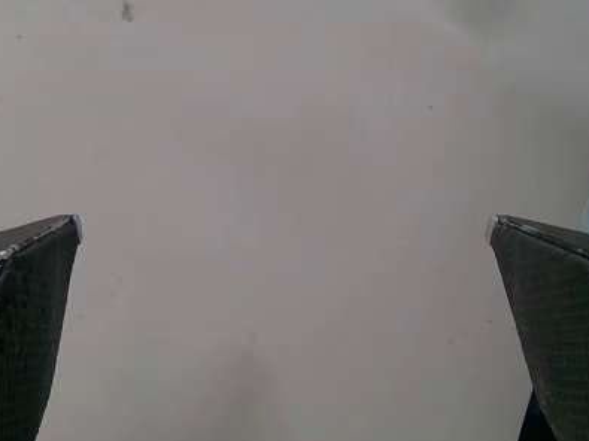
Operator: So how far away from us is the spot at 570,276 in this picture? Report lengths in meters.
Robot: 0.083 m.
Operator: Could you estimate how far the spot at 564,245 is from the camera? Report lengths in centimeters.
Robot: 8.5 cm.
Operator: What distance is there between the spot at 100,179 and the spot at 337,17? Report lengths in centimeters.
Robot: 10.0 cm.
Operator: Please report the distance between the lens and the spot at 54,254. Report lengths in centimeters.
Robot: 8.6 cm.
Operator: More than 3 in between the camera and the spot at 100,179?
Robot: Yep.
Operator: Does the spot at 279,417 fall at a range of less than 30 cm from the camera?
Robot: Yep.
